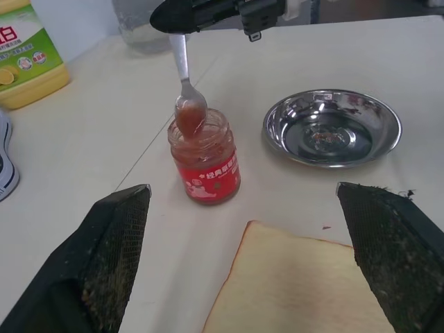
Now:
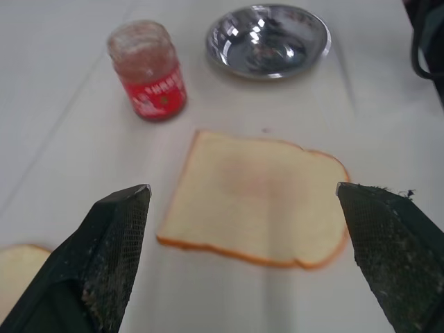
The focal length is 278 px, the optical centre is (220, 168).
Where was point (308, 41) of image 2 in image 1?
[374, 129]
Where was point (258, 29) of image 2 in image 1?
[318, 112]
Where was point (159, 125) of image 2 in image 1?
[208, 208]
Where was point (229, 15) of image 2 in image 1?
[289, 99]
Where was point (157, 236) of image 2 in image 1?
out of view
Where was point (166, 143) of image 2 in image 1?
[214, 230]
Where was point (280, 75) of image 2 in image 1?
[341, 165]
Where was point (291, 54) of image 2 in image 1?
[354, 140]
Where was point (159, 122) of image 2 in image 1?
[210, 206]
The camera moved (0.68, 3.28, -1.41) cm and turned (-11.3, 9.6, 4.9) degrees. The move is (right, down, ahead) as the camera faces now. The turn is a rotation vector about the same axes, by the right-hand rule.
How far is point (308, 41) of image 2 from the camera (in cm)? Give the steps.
In image 1: (374, 129)
Lens distortion: small
Corrected for the turn = (374, 129) rotated by (11.3, -9.6, -4.9) degrees = (318, 65)
Shift in y = 65 − 41 = 24 px
Pixels from centre = 65 − 168 = -103 px
Depth = (focal length × move down − pixels from centre × move ahead) / shift = (278 × 3.28 − (-103) × (-1.41)) / 24 = (911.84 − 145.23) / 24 = 766.61 / 24 = 31.9 cm
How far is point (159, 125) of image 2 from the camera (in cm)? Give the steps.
In image 1: (208, 208)
Lens distortion: small
Corrected for the turn = (208, 208) rotated by (11.3, -9.6, -4.9) degrees = (162, 156)
Shift in y = 156 − 125 = 31 px
Pixels from centre = 156 − 168 = -12 px
Depth = (focal length × move down − pixels from centre × move ahead) / shift = (278 × 3.28 − (-12) × (-1.41)) / 31 = (911.84 − 16.92) / 31 = 894.92 / 31 = 28.9 cm
